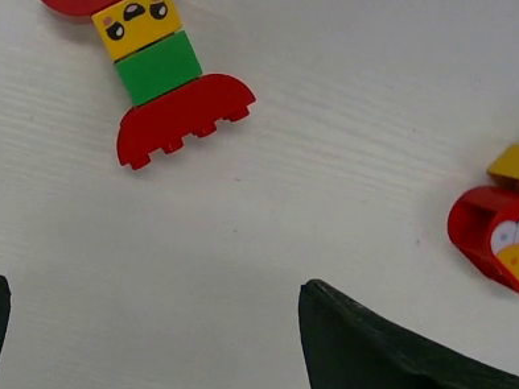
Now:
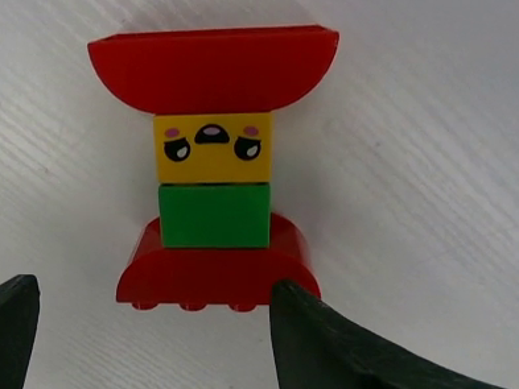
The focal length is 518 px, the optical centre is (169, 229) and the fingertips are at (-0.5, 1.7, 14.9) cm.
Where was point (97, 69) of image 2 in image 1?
out of view
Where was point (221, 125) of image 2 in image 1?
[136, 2]
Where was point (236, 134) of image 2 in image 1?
[148, 4]
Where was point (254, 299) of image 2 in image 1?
[212, 119]
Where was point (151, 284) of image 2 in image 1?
[138, 139]
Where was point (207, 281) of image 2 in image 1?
[175, 119]
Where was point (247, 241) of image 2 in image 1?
[188, 76]
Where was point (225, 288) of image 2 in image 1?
[188, 119]
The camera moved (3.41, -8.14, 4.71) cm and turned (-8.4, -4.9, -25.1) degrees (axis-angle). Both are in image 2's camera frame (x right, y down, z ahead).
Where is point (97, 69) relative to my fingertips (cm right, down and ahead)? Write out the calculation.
Match in image 1: out of view, so can't triangulate
Estimated depth ≈ 13.4 cm
Right of the camera = (x − centre x) × depth ÷ focal length = (97 − 169) × 13.4 ÷ 518 = -1.9 cm
Down from the camera = (y − centre y) × depth ÷ focal length = (69 − 229) × 13.4 ÷ 518 = -4.1 cm
From the fingertips = (right, down, depth) − fingertips = (-1.9, -4.1, 13.4) − (-0.5, 1.7, 14.9) = (-1.4, -5.8, -1.5) cm
Between the fingers? no
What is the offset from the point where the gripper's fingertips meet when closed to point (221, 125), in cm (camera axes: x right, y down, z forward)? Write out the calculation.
Match in image 1: (136, 2)
Lens distortion: small
Without the rotation = (136, 2) rotated by (8.4, 4.9, 25.1) degrees = (304, -77)
Shift in y = -77 − 125 = -202 px
Pixels from centre = -77 − 229 = -306 px
Depth = (focal length × move down − pixels from centre × move ahead) ÷ shift = (518 × (-8.14) − (-306) × 4.71) ÷ (-202) = (-4216.52 − (-1441.26)) ÷ (-202) = -2775.26 ÷ (-202) = 13.7 cm
Right of the camera = (x − centre x) × depth ÷ focal length = (221 − 169) × 13.7 ÷ 518 = 1.4 cm
Down from the camera = (y − centre y) × depth ÷ focal length = (125 − 229) × 13.7 ÷ 518 = -2.8 cm
From the fingertips = (right, down, depth) − fingertips = (1.4, -2.8, 13.7) − (-0.5, 1.7, 14.9) = (1.9, -4.5, -1.2) cm
Between the fingers? no
